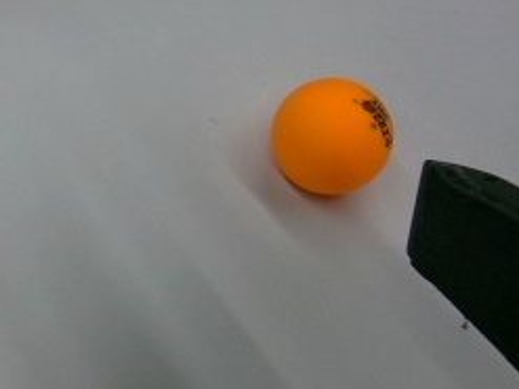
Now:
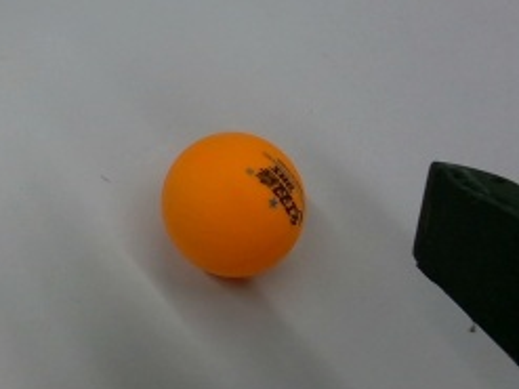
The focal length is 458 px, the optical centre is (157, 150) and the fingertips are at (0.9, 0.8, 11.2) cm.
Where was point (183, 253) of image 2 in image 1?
[288, 173]
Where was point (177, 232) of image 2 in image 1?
[285, 154]
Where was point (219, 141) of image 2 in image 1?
[322, 85]
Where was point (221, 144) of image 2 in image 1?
[324, 86]
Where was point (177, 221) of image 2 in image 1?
[286, 145]
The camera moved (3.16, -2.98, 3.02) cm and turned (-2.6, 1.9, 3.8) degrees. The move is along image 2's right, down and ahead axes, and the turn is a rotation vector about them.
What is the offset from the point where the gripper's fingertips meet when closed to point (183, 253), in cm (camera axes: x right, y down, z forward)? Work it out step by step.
In image 1: (288, 173)
Lens distortion: small
With the camera's turn undone = (288, 173) rotated by (2.6, -1.9, -3.8) degrees = (272, 144)
Shift in y = 144 - 253 = -109 px
Pixels from centre = 144 - 150 = -6 px
Depth = (focal length * move down - pixels from centre * move ahead) / shift = (458 * (-2.98) - (-6) * 3.02) / (-109) = (-1364.84 - (-18.12)) / (-109) = -1346.72 / (-109) = 12.4 cm
Right of the camera = (x - centre x) * depth / focal length = (183 - 157) * 12.4 / 458 = 0.7 cm
Down from the camera = (y - centre y) * depth / focal length = (253 - 150) * 12.4 / 458 = 2.8 cm
From the fingertips = (right, down, depth) - fingertips = (0.7, 2.8, 12.4) - (0.9, 0.8, 11.2) = (-0.2, 2.0, 1.2) cm
Between the fingers? no
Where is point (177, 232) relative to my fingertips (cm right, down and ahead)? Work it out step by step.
In image 1: (285, 154)
Lens distortion: small
With the camera's turn undone = (285, 154) rotated by (2.6, -1.9, -3.8) degrees = (268, 125)
Shift in y = 125 - 232 = -107 px
Pixels from centre = 125 - 150 = -25 px
Depth = (focal length * move down - pixels from centre * move ahead) / shift = (458 * (-2.98) - (-25) * 3.02) / (-107) = (-1364.84 - (-75.5)) / (-107) = -1289.34 / (-107) = 12.0 cm
Right of the camera = (x - centre x) * depth / focal length = (177 - 157) * 12.0 / 458 = 0.5 cm
Down from the camera = (y - centre y) * depth / focal length = (232 - 150) * 12.0 / 458 = 2.1 cm
From the fingertips = (right, down, depth) - fingertips = (0.5, 2.1, 12.0) - (0.9, 0.8, 11.2) = (-0.4, 1.3, 0.8) cm
Between the fingers? maybe
